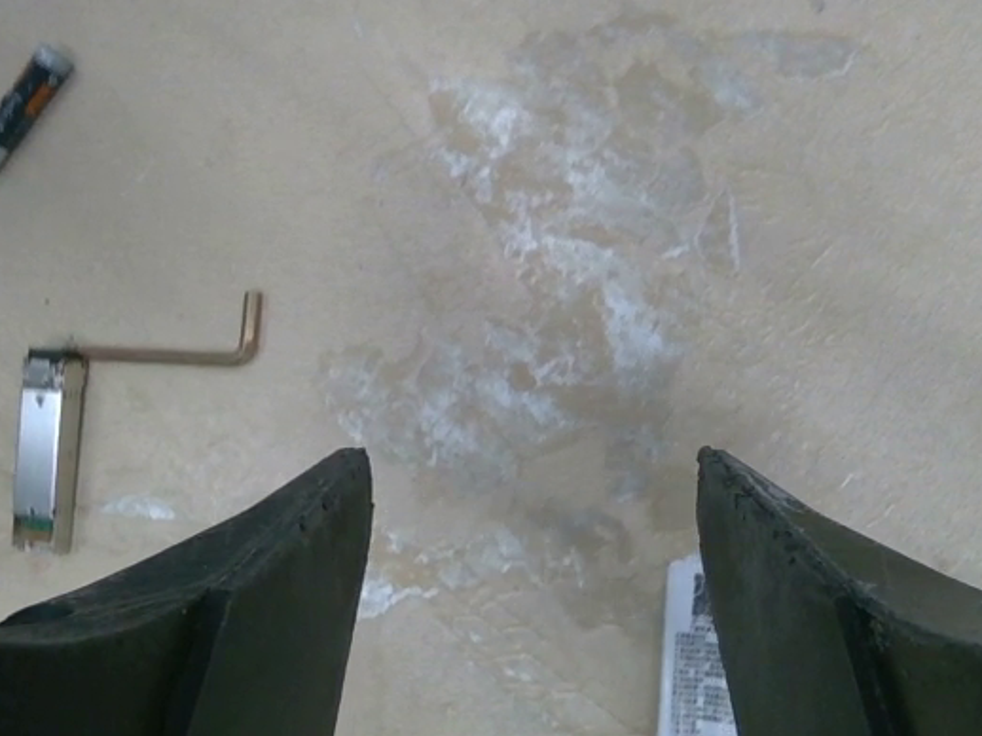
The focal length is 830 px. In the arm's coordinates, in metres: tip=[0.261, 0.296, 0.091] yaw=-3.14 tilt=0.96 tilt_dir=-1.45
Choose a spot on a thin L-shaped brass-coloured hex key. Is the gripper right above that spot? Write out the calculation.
Thin L-shaped brass-coloured hex key: at (171, 353)
Where the gripper would land: (581, 460)
Gap right in the image ~ -0.119 m
Gap up in the image ~ 0.030 m
Image right, in the arm's axes = (cos(yaw), sin(yaw)) = (cos(-3.14), sin(-3.14)) = (-1.000, -0.002)
Image up, in the arm's axes = (-sin(yaw), cos(yaw)) = (0.002, -1.000)
Move = gap right * image right + gap up * image up = -0.119 * (-1.000, -0.002) + 0.030 * (0.002, -1.000) = (0.119, -0.030) m
Target = tip + move = (0.261, 0.296) + (0.119, -0.030) = (0.380, 0.266) m
Length of the move = sqrt(0.119**2 + (-0.030)**2) = 0.123 m
Lined up (within 0.02 m)? 0.123 >= 0.02, so no
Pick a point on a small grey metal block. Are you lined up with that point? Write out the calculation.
Small grey metal block: at (48, 448)
Where the gripper would land: (581, 460)
Gap right in the image ~ -0.151 m
Gap up in the image ~ 0.002 m
Image right, in the arm's axes = (cos(yaw), sin(yaw)) = (cos(-3.14), sin(-3.14)) = (-1.000, -0.002)
Image up, in the arm's axes = (-sin(yaw), cos(yaw)) = (0.002, -1.000)
Move = gap right * image right + gap up * image up = -0.151 * (-1.000, -0.002) + 0.002 * (0.002, -1.000) = (0.151, -0.002) m
Target = tip + move = (0.261, 0.296) + (0.151, -0.002) = (0.412, 0.294) m
Length of the move = sqrt(0.151**2 + (-0.002)**2) = 0.151 m
Lined up (within 0.02 m)? 0.151 >= 0.02, so no
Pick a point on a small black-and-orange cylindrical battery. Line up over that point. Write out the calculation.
Small black-and-orange cylindrical battery: at (19, 107)
Where the gripper would land: (581, 460)
Gap right in the image ~ -0.168 m
Gap up in the image ~ 0.104 m
Image right, in the arm's axes = (cos(yaw), sin(yaw)) = (cos(-3.14), sin(-3.14)) = (-1.000, -0.002)
Image up, in the arm's axes = (-sin(yaw), cos(yaw)) = (0.002, -1.000)
Move = gap right * image right + gap up * image up = -0.168 * (-1.000, -0.002) + 0.104 * (0.002, -1.000) = (0.168, -0.104) m
Target = tip + move = (0.261, 0.296) + (0.168, -0.104) = (0.429, 0.192) m
Length of the move = sqrt(0.168**2 + (-0.104)**2) = 0.198 m
Lined up before moving (within 0.02 m)? 0.198 >= 0.02, so no
